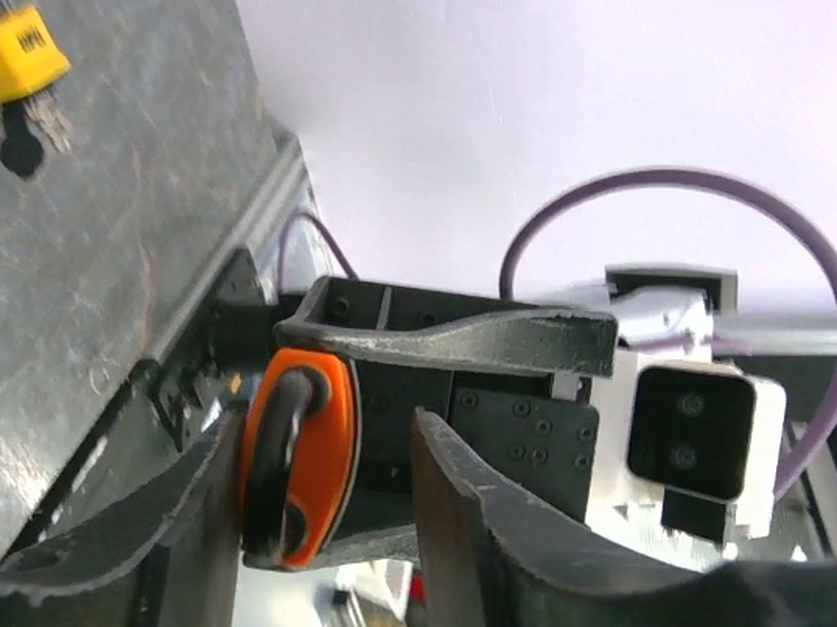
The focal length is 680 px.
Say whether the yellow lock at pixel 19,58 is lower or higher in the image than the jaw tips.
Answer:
Higher
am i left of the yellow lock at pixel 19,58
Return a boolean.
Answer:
False
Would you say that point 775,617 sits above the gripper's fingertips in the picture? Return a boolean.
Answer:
False
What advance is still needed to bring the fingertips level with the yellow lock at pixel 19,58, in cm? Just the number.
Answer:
24.7
